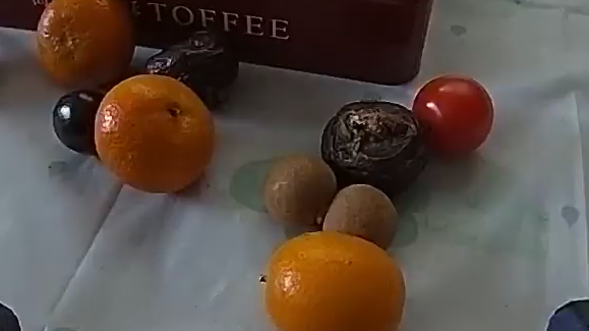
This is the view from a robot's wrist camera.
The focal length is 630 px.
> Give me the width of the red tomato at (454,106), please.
Looks like 2.8 centimetres.
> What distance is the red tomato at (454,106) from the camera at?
Estimated at 22.0 centimetres.
